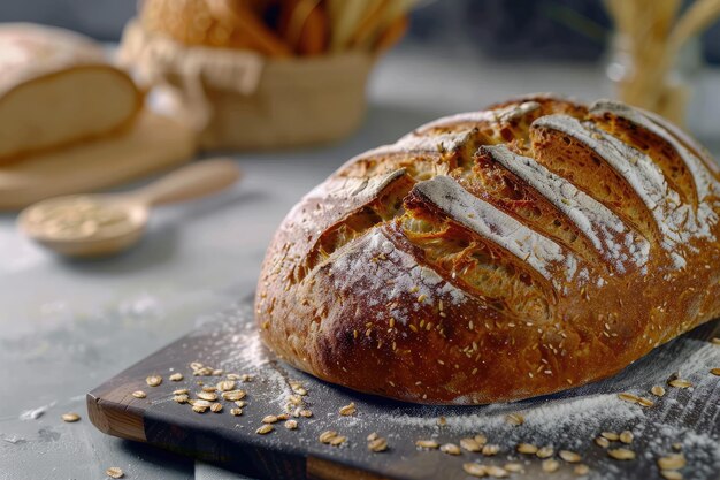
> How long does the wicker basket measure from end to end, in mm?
224 mm
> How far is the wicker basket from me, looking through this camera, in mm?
1253 mm
